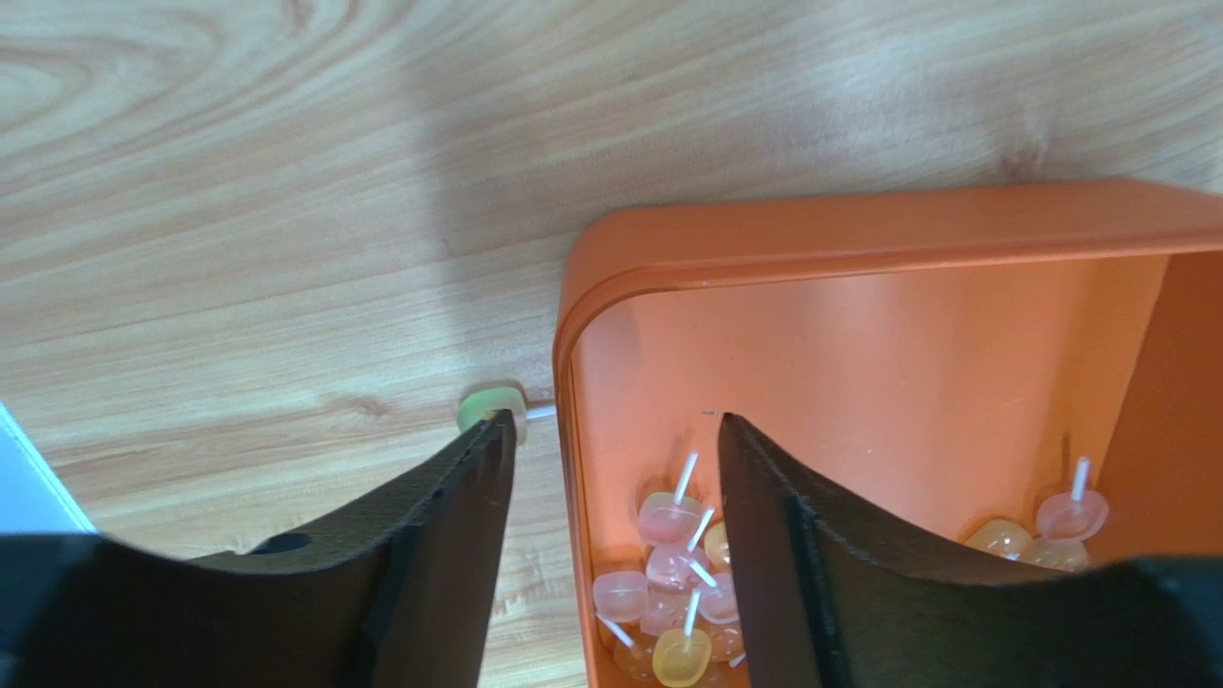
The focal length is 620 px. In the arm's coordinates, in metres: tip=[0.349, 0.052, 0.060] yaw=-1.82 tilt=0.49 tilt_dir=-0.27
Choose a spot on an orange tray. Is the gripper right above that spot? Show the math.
Orange tray: at (919, 328)
Where the gripper would land: (617, 350)
Gap right in the image ≈ 0.096 m
Gap up in the image ≈ 0.008 m
Image right, in the arm's axes = (cos(yaw), sin(yaw)) = (cos(-1.82), sin(-1.82)) = (-0.247, -0.969)
Image up, in the arm's axes = (-sin(yaw), cos(yaw)) = (0.969, -0.247)
Move = gap right * image right + gap up * image up = 0.096 * (-0.247, -0.969) + 0.008 * (0.969, -0.247) = (-0.016, -0.095) m
Target = tip + move = (0.349, 0.052) + (-0.016, -0.095) = (0.333, -0.043) m
Distance to move = sqrt((-0.016)^2 + (-0.095)^2) = 0.096 m
Lined up (within 0.02 m)? 0.096 >= 0.02, so no
